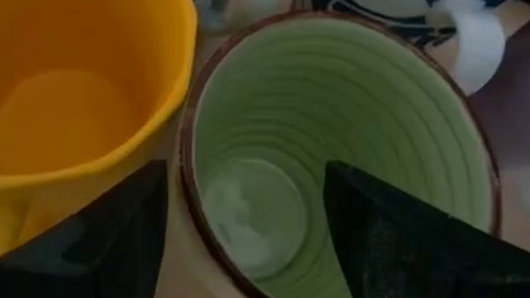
Which of the green mug at x=317, y=92 or the orange-yellow mug at x=21, y=30 would a wiper moving downward from the image's top border reach sooner? Answer: the orange-yellow mug
Looking through the back of a transparency of this image, is the orange-yellow mug at x=21, y=30 on the left or right of the green mug at x=317, y=92? Answer: right
Which sideways direction, right or left, would not bring the gripper nearer to the orange-yellow mug at x=21, y=30 as the camera sees it? Answer: right
